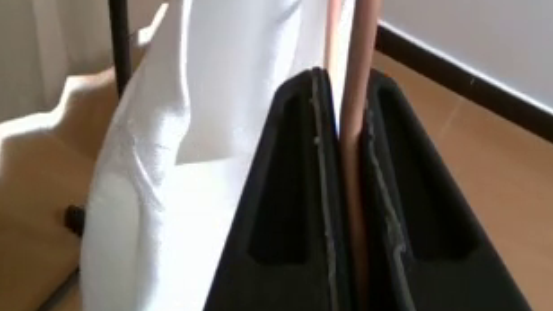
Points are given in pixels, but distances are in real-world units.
the point at x=9, y=248 ↔ the point at x=35, y=85 distance: 35 cm.
the point at x=523, y=252 depth value: 139 cm.
the point at x=521, y=238 distance from lens: 141 cm.
the point at x=489, y=160/the point at x=9, y=248 closer to camera: The point at x=9, y=248.
the point at x=35, y=85 distance from lens: 130 cm.
the point at x=433, y=17 distance from lens: 155 cm.
